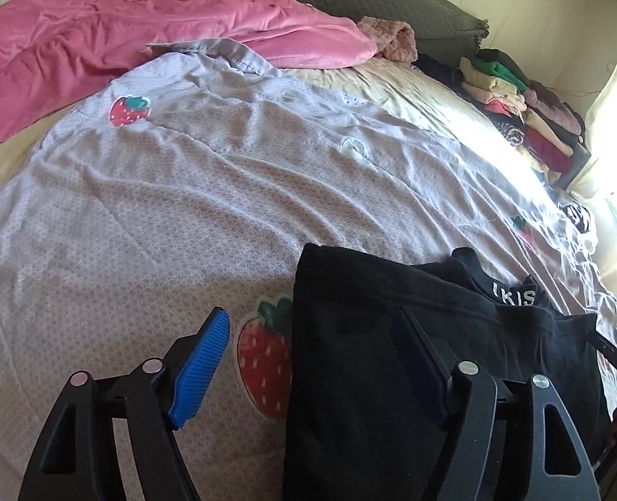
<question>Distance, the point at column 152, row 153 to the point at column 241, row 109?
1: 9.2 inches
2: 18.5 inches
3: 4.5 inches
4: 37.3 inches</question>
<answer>3: 4.5 inches</answer>
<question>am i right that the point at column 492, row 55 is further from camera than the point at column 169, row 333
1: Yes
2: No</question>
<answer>1: Yes</answer>
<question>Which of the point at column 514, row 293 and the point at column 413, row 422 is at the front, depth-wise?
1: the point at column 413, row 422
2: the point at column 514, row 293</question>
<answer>1: the point at column 413, row 422</answer>
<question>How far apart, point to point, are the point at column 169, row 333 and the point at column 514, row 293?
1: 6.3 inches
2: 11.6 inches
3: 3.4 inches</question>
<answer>2: 11.6 inches</answer>
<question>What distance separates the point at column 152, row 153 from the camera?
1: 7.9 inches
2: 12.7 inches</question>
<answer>1: 7.9 inches</answer>
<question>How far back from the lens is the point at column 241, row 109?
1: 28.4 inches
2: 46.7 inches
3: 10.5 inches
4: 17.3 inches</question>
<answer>3: 10.5 inches</answer>
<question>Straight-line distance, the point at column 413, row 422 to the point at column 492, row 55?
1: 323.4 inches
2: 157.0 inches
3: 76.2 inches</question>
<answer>3: 76.2 inches</answer>
